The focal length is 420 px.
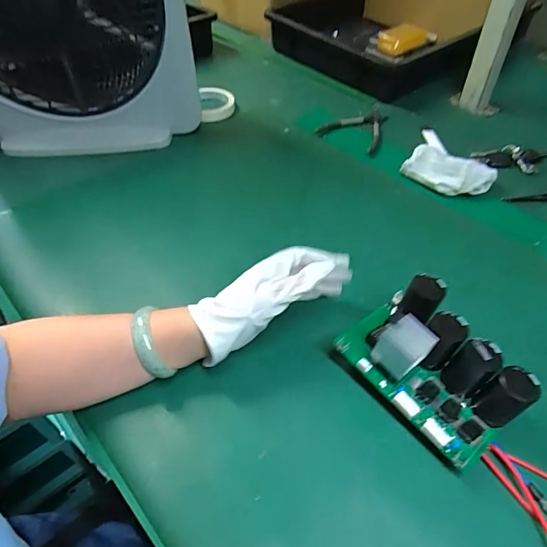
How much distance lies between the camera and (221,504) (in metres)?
0.332

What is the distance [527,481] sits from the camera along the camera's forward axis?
0.333 metres

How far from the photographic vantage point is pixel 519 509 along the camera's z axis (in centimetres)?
31.9

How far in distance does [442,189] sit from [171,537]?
543 millimetres

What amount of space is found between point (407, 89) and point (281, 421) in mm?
709

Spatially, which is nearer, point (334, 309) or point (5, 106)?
point (334, 309)

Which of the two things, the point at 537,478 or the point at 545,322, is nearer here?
the point at 537,478

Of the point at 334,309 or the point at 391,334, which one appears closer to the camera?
the point at 391,334

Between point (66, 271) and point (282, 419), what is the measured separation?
15.63 inches

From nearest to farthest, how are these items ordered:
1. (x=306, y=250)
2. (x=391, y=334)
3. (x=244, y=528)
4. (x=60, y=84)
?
(x=244, y=528) < (x=391, y=334) < (x=306, y=250) < (x=60, y=84)

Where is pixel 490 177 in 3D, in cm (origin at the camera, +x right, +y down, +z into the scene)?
(31.9, -14.0, 60.0)

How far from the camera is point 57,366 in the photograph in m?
0.365

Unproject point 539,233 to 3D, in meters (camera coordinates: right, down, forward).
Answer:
(0.366, -0.055, 0.554)

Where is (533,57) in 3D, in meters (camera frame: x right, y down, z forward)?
(0.598, -0.493, 0.950)

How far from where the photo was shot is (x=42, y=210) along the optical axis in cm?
61.7

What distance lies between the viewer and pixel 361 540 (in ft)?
1.012

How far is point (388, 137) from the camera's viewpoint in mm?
718

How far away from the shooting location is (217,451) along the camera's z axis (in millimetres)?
360

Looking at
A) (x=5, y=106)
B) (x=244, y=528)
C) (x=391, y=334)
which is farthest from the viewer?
(x=5, y=106)

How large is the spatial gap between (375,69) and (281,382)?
65.1 cm

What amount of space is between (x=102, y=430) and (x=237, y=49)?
85.6 centimetres

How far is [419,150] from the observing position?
637 millimetres

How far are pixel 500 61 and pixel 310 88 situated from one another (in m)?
0.339
